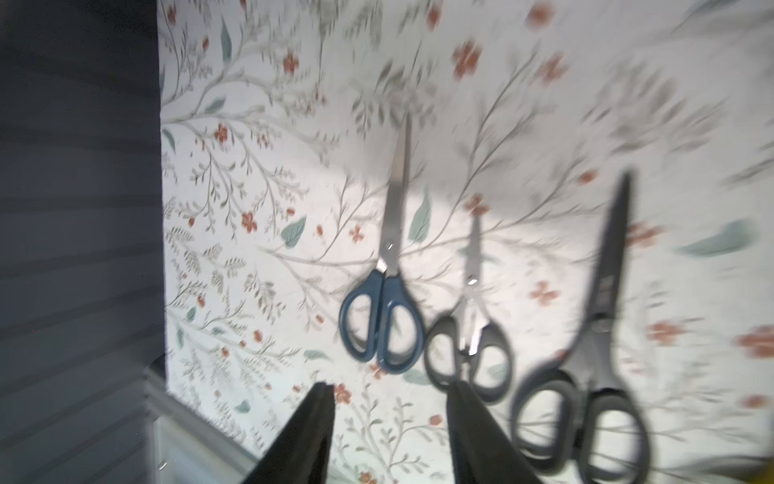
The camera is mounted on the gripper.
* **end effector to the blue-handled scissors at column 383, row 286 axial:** 10.1 cm
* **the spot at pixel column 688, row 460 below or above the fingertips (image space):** below
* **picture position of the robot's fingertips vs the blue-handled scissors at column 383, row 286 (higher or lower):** lower
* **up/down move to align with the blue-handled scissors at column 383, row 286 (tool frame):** down by 2.9 cm
